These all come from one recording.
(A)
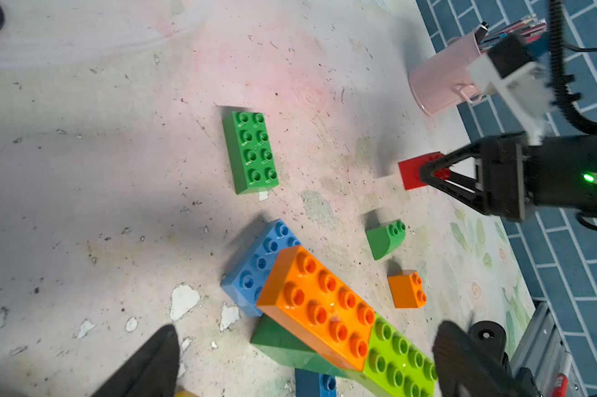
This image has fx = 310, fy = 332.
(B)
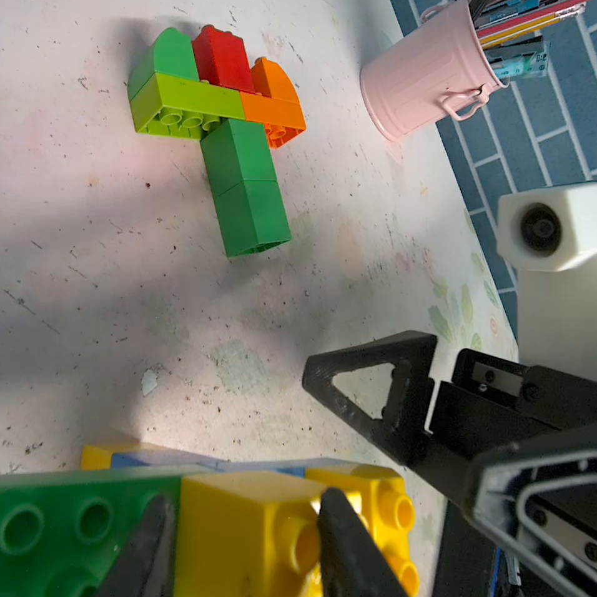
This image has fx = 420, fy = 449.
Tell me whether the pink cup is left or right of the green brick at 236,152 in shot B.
right
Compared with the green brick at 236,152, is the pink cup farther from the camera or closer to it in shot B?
farther
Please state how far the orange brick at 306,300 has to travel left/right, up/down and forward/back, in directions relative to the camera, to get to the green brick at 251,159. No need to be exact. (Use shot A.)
left by 45 millimeters, then up by 62 millimeters, then forward by 99 millimeters
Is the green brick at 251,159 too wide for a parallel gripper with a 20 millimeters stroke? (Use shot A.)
yes
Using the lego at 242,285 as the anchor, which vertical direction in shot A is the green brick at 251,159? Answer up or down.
up
